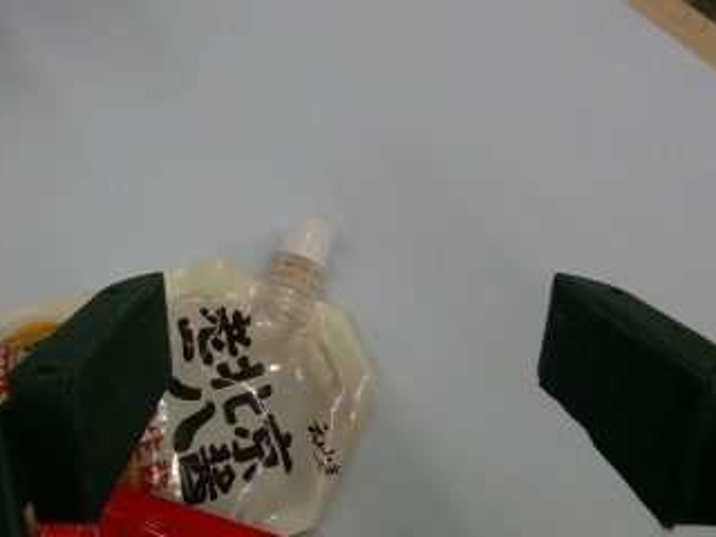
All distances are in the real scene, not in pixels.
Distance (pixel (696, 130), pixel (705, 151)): 0.014 metres
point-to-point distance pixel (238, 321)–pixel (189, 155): 0.083 metres
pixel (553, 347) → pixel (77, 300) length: 0.146 metres
